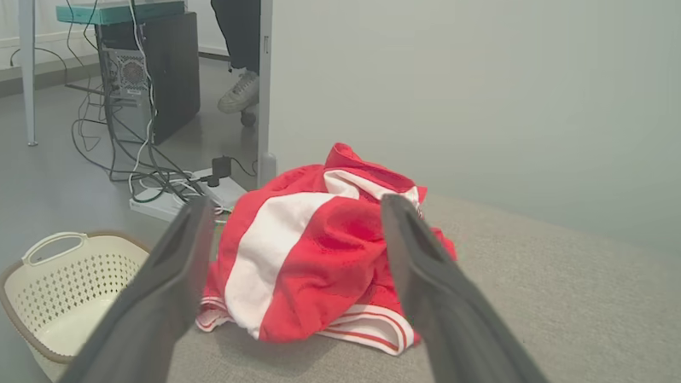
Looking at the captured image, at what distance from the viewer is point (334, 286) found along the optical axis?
310mm

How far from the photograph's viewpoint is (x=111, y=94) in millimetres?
1436

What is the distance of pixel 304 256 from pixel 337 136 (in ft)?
2.009

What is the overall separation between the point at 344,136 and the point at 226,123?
1.141 m

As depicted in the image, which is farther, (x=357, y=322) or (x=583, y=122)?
(x=583, y=122)

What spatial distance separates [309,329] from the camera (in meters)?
0.294

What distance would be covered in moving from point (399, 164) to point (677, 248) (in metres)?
0.492

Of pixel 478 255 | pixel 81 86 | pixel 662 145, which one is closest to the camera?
pixel 478 255

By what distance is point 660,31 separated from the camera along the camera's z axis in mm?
640

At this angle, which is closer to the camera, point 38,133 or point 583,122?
point 583,122

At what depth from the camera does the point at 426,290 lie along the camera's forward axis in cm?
7.9

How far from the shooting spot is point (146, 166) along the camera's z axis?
54.34 inches

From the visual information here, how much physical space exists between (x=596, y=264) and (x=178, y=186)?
1097 mm

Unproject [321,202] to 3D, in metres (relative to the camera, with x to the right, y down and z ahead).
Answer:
(-0.014, 0.008, 0.314)

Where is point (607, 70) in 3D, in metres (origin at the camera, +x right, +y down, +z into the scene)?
(0.423, -0.193, 0.685)

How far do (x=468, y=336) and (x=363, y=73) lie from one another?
0.801 m

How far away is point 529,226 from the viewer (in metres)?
0.521

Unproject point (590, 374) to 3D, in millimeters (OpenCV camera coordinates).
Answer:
(182, 133, 319)

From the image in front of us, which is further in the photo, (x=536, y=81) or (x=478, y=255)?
(x=536, y=81)

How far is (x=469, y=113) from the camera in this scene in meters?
0.786

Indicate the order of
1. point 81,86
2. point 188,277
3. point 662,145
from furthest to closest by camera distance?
point 81,86, point 662,145, point 188,277

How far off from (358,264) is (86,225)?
103.0cm

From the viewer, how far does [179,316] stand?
0.079m
